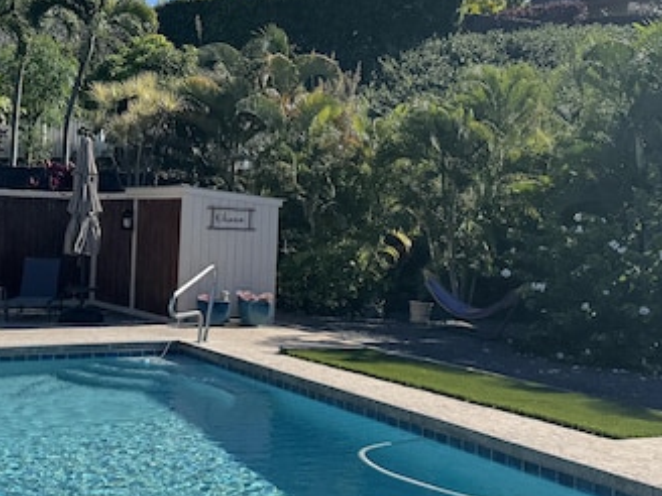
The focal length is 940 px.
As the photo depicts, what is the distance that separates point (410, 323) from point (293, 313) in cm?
206

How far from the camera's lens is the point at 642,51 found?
12.9 metres

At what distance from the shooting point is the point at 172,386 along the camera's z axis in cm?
1028

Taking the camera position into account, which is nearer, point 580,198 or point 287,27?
point 580,198

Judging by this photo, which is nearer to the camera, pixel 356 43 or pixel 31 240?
pixel 31 240

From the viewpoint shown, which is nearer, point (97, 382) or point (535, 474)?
point (535, 474)

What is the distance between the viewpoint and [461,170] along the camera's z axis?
608 inches

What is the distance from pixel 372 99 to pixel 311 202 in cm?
1581

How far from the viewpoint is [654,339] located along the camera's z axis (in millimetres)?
11711

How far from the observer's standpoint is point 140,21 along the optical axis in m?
25.1

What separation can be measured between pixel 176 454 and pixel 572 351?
632cm

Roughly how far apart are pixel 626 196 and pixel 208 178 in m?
8.90

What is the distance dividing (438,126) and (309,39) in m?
22.5

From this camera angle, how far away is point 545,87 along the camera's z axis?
15.7 m

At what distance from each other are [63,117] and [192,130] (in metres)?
11.9

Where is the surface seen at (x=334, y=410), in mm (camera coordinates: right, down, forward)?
(17, 1526, 8995)

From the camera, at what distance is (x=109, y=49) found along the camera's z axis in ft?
94.2

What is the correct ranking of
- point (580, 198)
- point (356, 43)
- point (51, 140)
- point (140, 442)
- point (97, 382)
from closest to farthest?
point (140, 442) < point (97, 382) < point (580, 198) < point (51, 140) < point (356, 43)

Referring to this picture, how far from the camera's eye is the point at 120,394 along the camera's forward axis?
9797 mm

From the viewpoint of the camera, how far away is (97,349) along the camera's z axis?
11508mm

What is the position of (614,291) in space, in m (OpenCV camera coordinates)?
(3.42, 0.52, 11.85)

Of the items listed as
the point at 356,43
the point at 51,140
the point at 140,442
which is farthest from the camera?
the point at 356,43

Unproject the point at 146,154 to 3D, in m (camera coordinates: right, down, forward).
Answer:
(-4.06, -2.06, 20.39)
